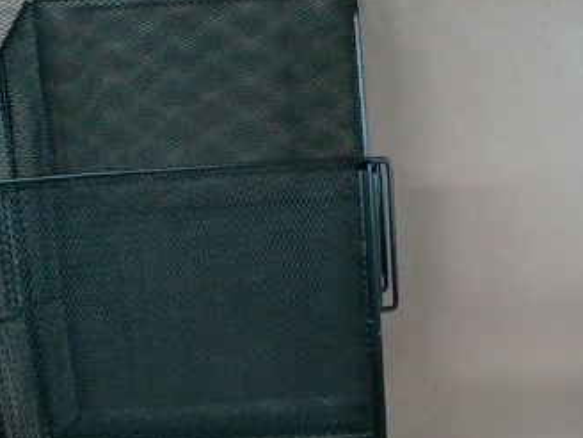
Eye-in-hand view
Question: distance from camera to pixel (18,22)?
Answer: 51.4 centimeters, roughly.

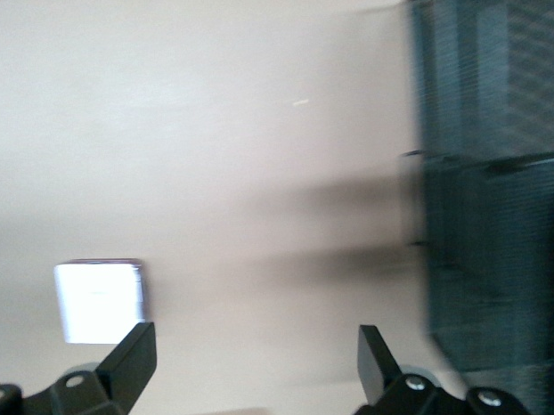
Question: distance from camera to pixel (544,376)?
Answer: 22.1 centimeters, roughly.

